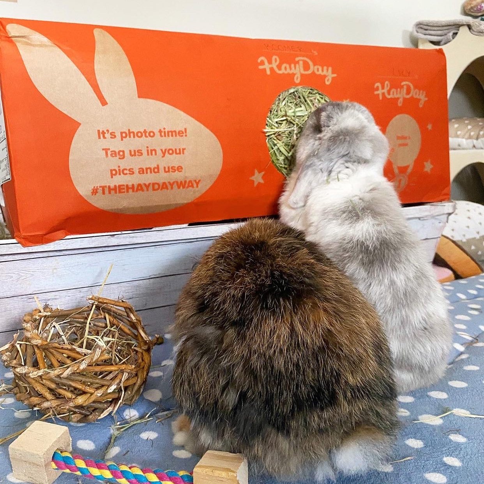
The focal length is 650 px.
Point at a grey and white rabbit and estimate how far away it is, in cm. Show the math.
Location: (369, 235)
Endpoints: (313, 114), (436, 380)
Apparent size = sqrt((436 - 313)**2 + (380 - 114)**2) = 293 px
True size ~ 29.7 cm
Distance = focal length * true size / apparent size = 650 * 29.7 / 293 = 65.9 cm
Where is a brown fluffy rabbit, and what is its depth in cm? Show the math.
Location: (281, 359)
Endpoints: (217, 239), (351, 473)
Apparent size = sqrt((351 - 217)**2 + (473 - 239)**2) = 270 px
True size ~ 22.5 cm
Distance = focal length * true size / apparent size = 650 * 22.5 / 270 = 54.2 cm
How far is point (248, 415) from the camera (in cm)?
53.9
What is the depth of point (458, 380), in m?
0.703
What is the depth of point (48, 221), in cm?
70.1
